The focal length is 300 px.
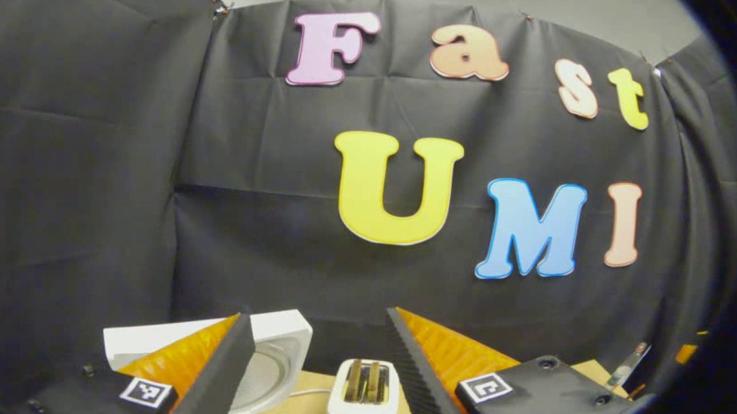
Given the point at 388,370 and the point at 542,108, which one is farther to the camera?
the point at 542,108

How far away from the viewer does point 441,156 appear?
0.781 metres

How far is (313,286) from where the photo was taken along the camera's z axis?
799 millimetres

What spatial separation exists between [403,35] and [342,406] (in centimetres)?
114.8

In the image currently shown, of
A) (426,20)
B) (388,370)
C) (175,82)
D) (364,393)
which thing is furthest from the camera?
(426,20)

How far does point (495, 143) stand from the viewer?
2.547 ft

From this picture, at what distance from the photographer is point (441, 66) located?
0.786m

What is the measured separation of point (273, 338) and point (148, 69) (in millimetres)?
892

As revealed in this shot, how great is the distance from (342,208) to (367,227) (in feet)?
0.300

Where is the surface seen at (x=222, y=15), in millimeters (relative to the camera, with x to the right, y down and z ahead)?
(-539, -877, 806)

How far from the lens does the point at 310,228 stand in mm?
795

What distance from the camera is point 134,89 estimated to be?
56.0cm

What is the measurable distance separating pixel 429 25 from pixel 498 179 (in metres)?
0.615

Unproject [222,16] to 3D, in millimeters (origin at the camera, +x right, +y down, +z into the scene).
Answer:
(-536, -863, 805)

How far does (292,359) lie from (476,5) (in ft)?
4.161

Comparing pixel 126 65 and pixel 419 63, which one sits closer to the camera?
pixel 126 65

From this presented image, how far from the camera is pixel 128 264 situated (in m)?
0.606

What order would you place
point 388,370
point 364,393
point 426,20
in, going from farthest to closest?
point 426,20 > point 388,370 > point 364,393

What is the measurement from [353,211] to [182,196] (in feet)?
1.806

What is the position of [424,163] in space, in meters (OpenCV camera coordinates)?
(0.160, -0.135, 0.791)

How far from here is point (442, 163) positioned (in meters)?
0.781

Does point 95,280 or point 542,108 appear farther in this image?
point 542,108

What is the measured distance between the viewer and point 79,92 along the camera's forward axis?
0.390m
